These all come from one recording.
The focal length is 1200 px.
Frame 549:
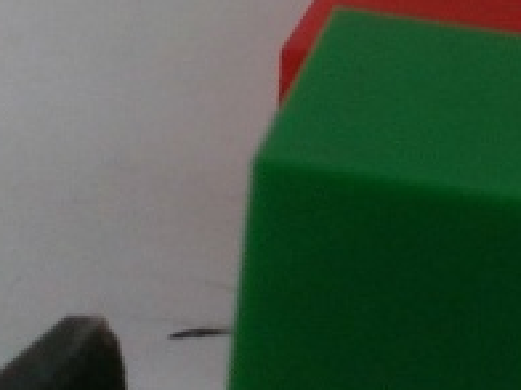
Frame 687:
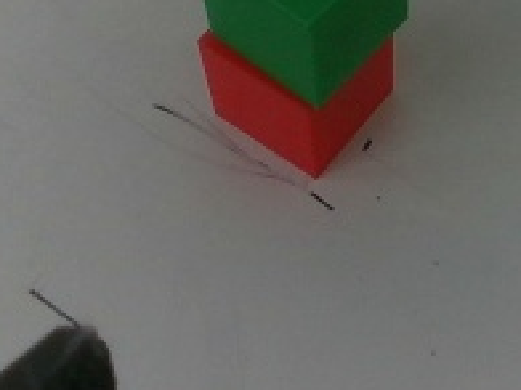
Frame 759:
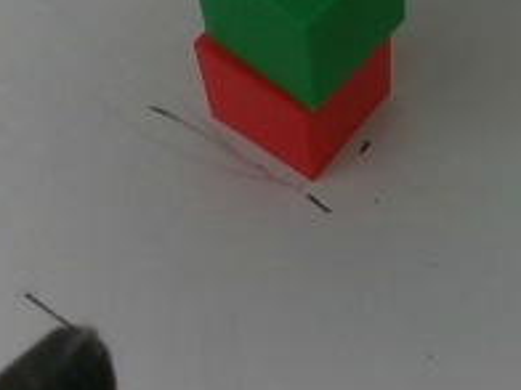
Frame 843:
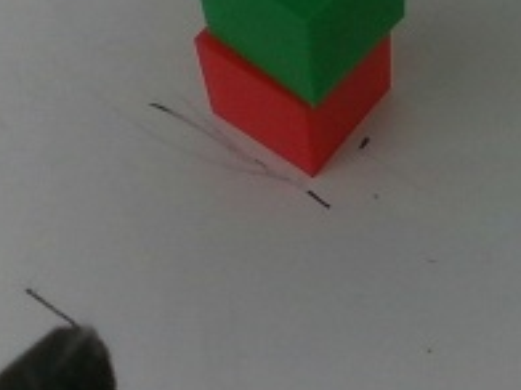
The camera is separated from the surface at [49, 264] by 0.44 metres.
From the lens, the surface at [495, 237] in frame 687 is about 0.43 metres away.
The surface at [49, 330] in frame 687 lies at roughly 0.43 metres from the camera.
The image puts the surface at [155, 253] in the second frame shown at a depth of 0.44 metres.
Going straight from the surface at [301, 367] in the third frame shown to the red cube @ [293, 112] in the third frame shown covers 0.09 metres.
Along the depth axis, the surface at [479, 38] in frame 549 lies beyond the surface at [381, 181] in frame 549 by 0.04 metres.
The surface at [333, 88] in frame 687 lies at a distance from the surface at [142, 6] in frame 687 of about 0.13 metres.
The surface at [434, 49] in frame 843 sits 0.47 metres from the camera.
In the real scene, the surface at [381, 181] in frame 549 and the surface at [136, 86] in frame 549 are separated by 0.11 metres, point to point.
